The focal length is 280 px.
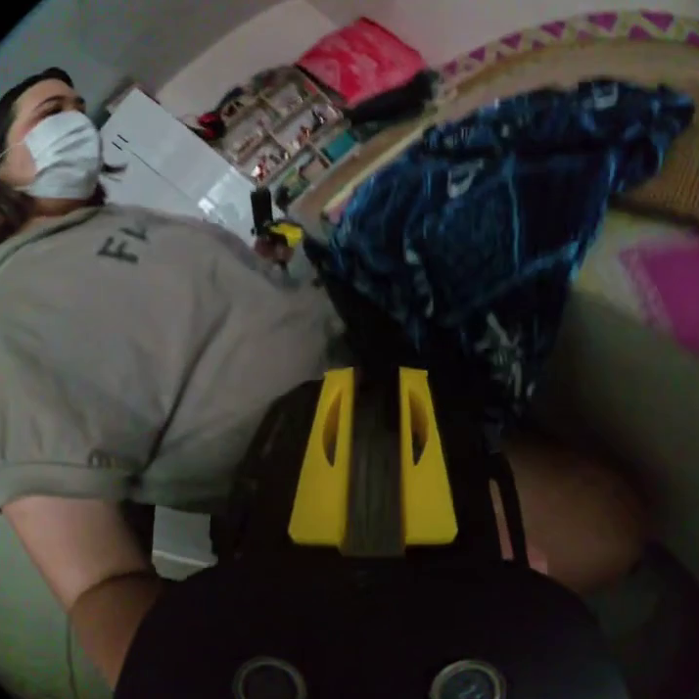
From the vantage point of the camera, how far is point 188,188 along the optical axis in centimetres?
213.0

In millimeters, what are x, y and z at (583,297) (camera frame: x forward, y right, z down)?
(159, 173, -43)

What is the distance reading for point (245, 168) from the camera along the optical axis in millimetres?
2619

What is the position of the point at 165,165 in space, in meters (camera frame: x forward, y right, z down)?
(1.924, -1.688, -1.666)

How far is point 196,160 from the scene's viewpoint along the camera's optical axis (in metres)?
2.034

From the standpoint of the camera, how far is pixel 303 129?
2.548 m

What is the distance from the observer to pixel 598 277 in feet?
0.492

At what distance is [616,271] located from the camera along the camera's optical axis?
141 mm

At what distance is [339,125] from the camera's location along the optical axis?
2588mm

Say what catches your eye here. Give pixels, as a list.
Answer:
- shirt (130,325)

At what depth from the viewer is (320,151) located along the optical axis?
8.836 ft
